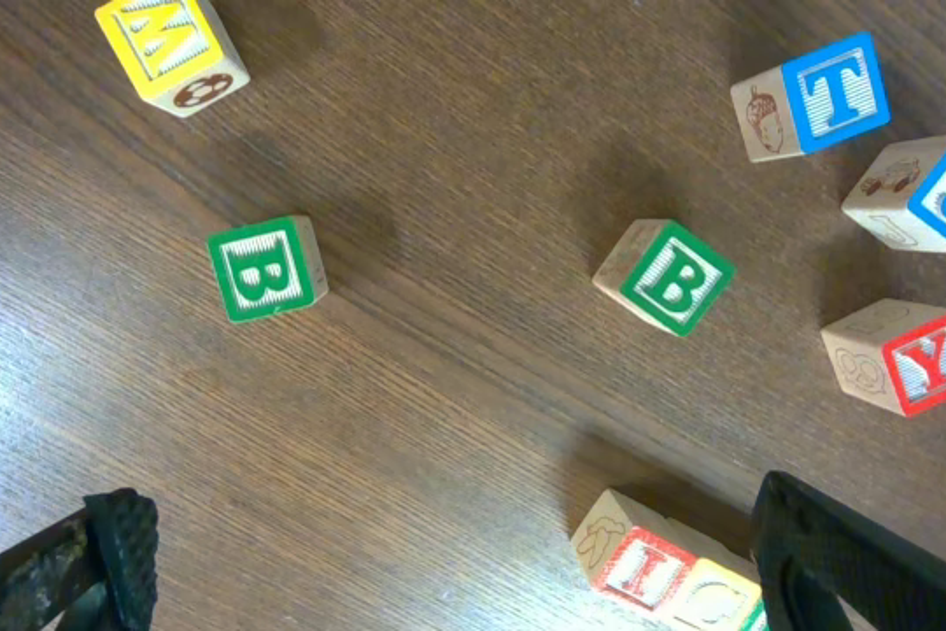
How far sideways, vertically and forward or back is the yellow block at 165,44 from the tool tip? Answer in a sentence. It's 8.3 centimeters to the left, 7.1 centimeters up and 12.2 centimeters forward.
How far sideways, vertically and forward or back is the wooden cube at 920,202 from the tool tip? Answer in a sentence. It's 16.4 centimeters to the right, 2.3 centimeters up and 11.8 centimeters forward.
